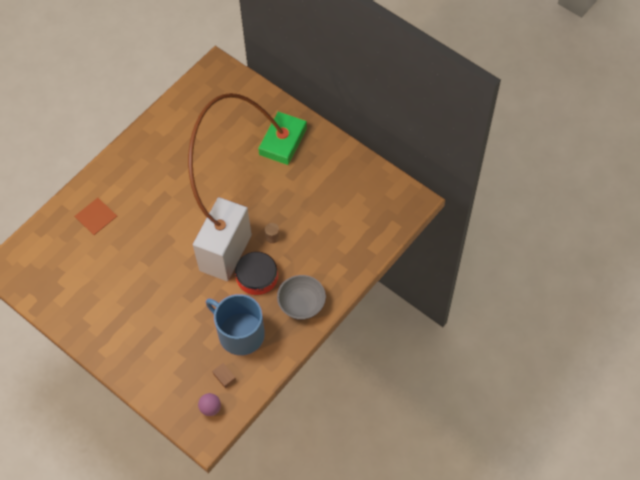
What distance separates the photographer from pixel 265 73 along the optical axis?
2632 mm

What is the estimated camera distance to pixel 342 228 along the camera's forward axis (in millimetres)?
2234

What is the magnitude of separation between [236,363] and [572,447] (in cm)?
118.1

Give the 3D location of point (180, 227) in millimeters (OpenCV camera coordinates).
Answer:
(-289, -26, 2240)

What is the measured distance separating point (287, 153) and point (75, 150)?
1259 mm

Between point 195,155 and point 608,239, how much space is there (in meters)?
1.406

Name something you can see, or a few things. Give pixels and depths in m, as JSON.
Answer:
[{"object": "can", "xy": [256, 273], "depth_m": 2.149}, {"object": "cylinder", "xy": [272, 233], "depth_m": 2.189}]

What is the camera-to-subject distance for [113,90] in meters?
3.441

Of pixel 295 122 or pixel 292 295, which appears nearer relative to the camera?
pixel 292 295

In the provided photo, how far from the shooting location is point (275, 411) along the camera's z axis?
2.933 metres

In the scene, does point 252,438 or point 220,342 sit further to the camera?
point 252,438

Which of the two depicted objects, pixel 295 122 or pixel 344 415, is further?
pixel 344 415

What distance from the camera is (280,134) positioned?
7.550 ft

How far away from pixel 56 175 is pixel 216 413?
4.909 feet

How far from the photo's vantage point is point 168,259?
7.237 feet

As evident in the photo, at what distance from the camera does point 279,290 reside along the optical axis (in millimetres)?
2136

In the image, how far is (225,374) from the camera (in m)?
2.068

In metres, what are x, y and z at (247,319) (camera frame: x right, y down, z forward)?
(-0.143, 0.157, 2.136)
